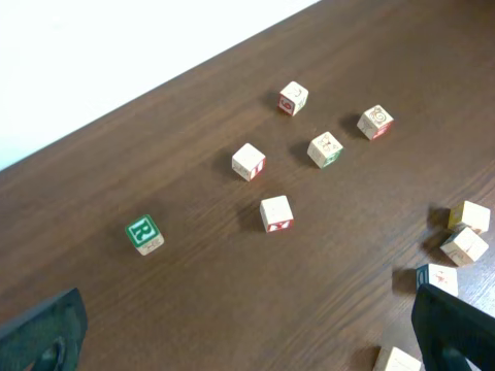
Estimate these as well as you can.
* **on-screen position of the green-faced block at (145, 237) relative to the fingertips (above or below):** above
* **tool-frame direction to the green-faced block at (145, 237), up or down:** down
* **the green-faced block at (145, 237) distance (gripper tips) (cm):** 29.8
